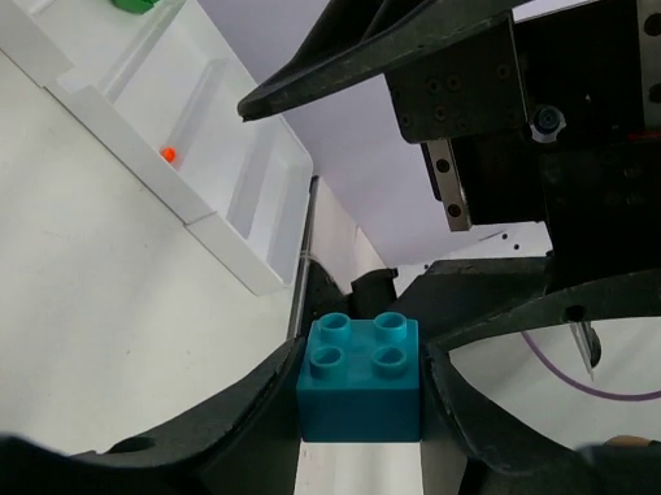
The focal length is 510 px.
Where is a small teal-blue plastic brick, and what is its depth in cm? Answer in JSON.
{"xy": [359, 386], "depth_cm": 12.5}
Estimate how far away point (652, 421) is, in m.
1.291
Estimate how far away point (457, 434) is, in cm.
8.1
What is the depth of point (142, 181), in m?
0.483
